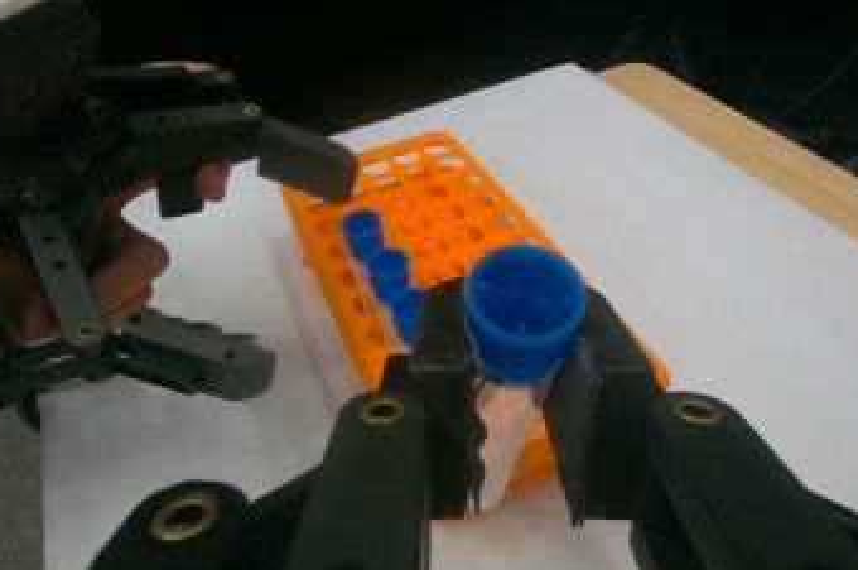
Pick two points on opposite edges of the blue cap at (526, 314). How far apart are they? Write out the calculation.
Real size: about 2.2 cm
Opposite edges: (526, 245), (526, 384)
Apparent size = 384 - 245 = 139 px
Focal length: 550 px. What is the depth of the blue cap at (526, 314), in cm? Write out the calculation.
Depth = focal length * real size / apparent size = 550 * 2.2 / 139 = 8.7 cm
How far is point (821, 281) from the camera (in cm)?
34.4
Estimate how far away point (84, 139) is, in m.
0.181
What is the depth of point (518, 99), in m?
0.512
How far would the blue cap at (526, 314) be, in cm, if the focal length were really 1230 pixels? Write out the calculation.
Depth = focal length * real size / apparent size = 1230 * 2.2 / 139 = 19.5 cm
